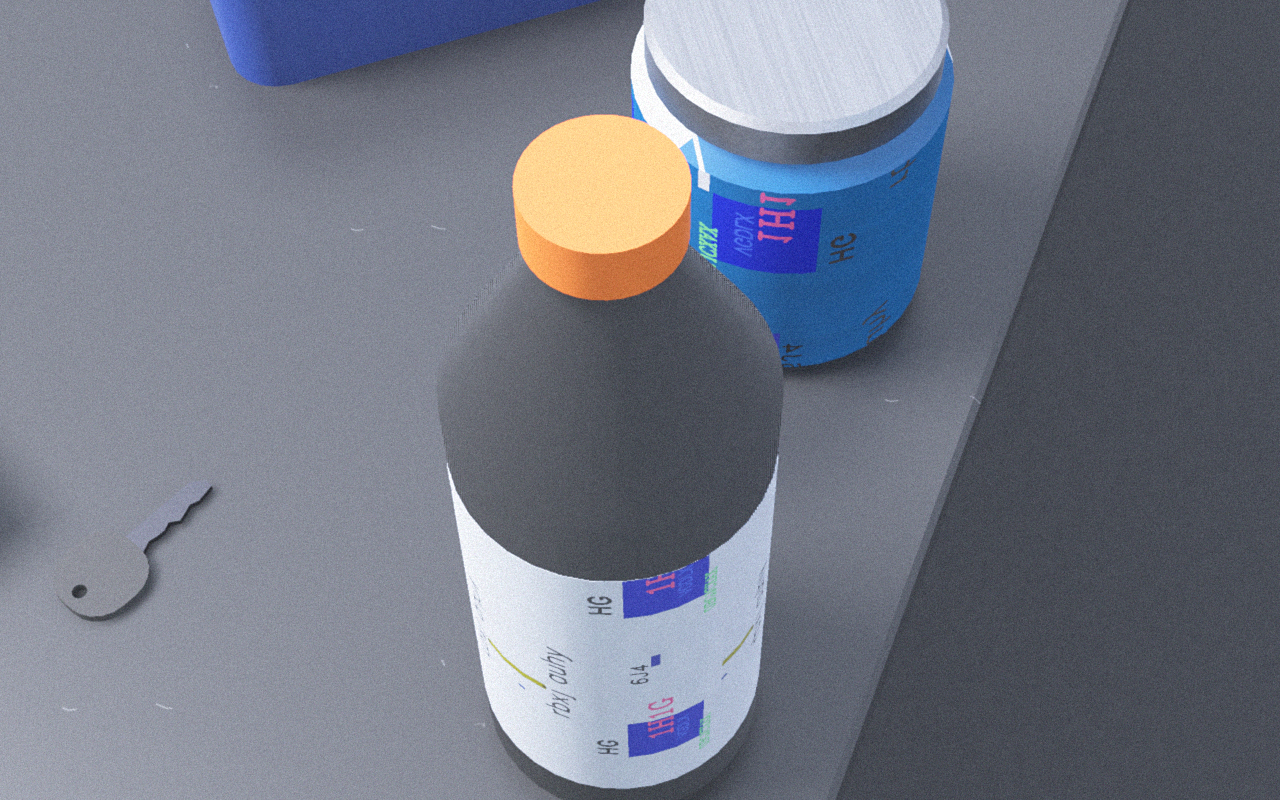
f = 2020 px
How far off is the jar at (805, 151) from whoever took this picture (centimetres)? Answer: 47.8 cm.
Is the spot at (500, 370) at a shallower depth than the spot at (787, 404)? Write 1 for yes and 0 for no. Answer: 1
depth of the key at (118, 561)
(Unit: centimetres) Answer: 52.1 cm.
What depth does the camera see the spot at (758, 211) at (centimetres)? Answer: 49.4 cm.
How far does the camera sit from the bottle at (613, 474) (centimetres)? Answer: 36.5 cm.
The spot at (795, 206): more than 29 cm from the lens or not? Write 1 for yes and 0 for no. Answer: 1
distance from camera to the spot at (911, 216) (centimetres)? Answer: 51.7 cm.
How long would a straight line from the bottle at (613, 474) to the jar at (805, 151) be (centimetres)? Answer: 14.1 cm.
